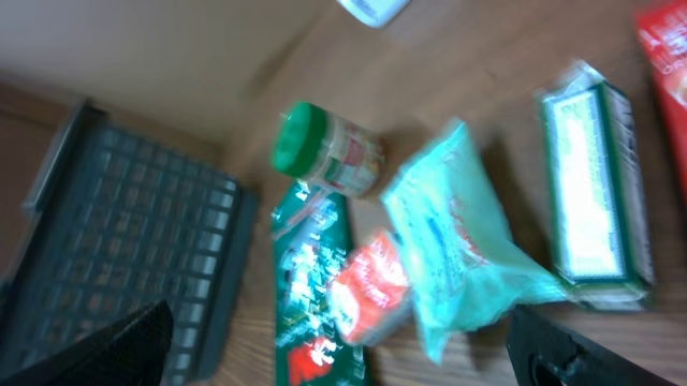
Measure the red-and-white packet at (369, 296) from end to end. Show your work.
Physical size ~ 6.3 cm
Edge pixels: (356, 250), (382, 338)
Size in pixels = sqrt((382 - 356)**2 + (338 - 250)**2) = 92 px
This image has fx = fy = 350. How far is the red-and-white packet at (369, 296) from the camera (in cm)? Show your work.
Distance from the camera = focal length * physical size / size in pixels = 350 * 6.3 / 92 = 24.0 cm
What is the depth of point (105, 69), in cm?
81.2
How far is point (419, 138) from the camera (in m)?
0.287
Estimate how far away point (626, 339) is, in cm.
13.9
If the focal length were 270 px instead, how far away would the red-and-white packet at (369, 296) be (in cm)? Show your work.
Distance from the camera = focal length * physical size / size in pixels = 270 * 6.3 / 92 = 18.5 cm
